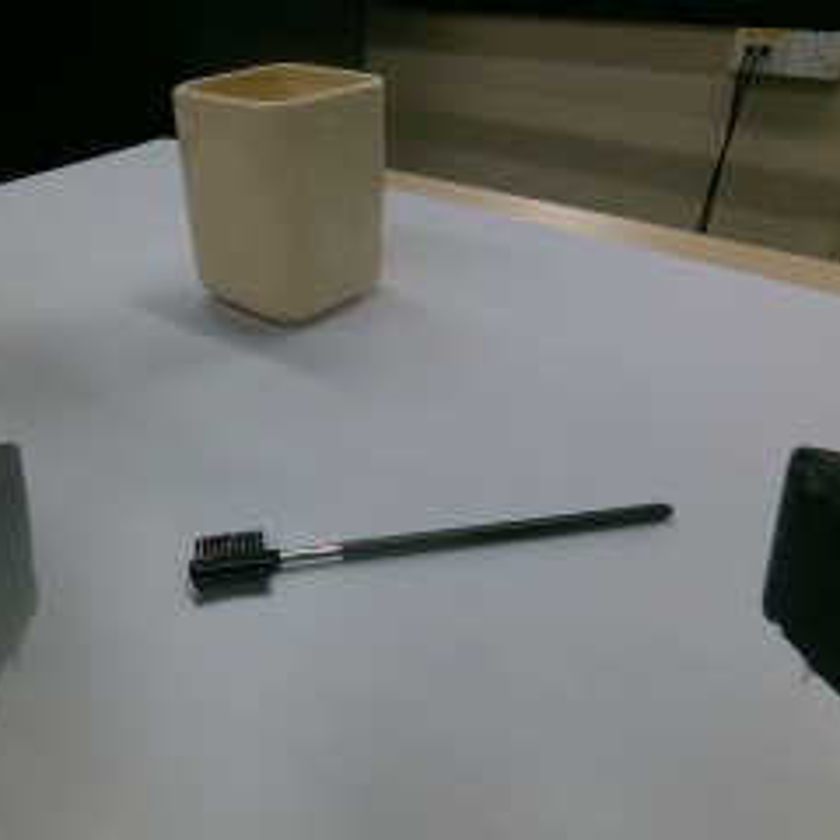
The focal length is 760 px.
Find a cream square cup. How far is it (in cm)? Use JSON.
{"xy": [281, 124], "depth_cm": 32.9}
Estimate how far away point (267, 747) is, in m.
0.195
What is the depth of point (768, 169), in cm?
131.8
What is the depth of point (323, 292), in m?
0.385
